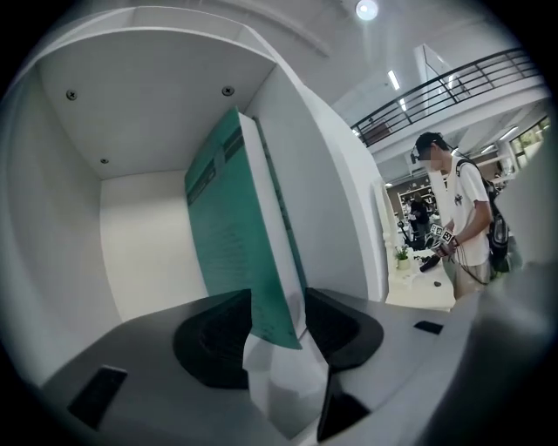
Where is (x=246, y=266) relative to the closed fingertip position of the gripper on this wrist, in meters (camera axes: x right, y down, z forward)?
(-0.039, -0.012, 0.010)

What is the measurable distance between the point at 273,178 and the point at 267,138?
0.043 metres

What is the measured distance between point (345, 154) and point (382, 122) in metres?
3.722

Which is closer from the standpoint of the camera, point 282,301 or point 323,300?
point 323,300

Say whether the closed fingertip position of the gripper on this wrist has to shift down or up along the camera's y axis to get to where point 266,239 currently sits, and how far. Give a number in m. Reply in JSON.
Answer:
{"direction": "up", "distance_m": 0.042}

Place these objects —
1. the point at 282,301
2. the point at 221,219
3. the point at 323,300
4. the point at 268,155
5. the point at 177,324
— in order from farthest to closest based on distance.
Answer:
the point at 221,219, the point at 268,155, the point at 282,301, the point at 323,300, the point at 177,324

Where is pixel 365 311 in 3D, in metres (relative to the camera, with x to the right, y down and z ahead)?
(0.042, 0.043, 0.051)

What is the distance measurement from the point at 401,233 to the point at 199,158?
466.9cm

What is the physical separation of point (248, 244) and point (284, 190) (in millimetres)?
58

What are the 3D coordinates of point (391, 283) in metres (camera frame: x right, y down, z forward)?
(0.791, 0.424, 0.720)

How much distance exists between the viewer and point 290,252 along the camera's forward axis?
0.365ft

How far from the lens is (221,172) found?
140 millimetres

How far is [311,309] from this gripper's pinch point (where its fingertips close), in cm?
3.2

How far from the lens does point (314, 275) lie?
102 mm

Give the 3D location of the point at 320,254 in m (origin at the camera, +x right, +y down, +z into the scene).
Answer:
(0.031, 0.024, 0.097)

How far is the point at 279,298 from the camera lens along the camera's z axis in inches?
3.88

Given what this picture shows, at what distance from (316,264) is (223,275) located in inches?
4.73

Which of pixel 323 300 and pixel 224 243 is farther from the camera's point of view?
pixel 224 243

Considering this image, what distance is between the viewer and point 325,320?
0.222ft

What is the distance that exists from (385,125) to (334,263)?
14.931ft

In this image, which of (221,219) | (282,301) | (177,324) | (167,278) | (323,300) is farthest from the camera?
(167,278)

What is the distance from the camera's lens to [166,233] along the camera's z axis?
7.79 inches

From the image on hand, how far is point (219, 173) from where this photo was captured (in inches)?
5.59

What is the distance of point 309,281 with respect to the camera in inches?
4.18

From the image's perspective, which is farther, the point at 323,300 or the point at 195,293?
the point at 195,293

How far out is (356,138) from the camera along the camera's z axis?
1.212m

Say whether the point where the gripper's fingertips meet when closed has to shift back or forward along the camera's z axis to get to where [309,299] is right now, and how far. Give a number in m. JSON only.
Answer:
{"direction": "back", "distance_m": 0.022}
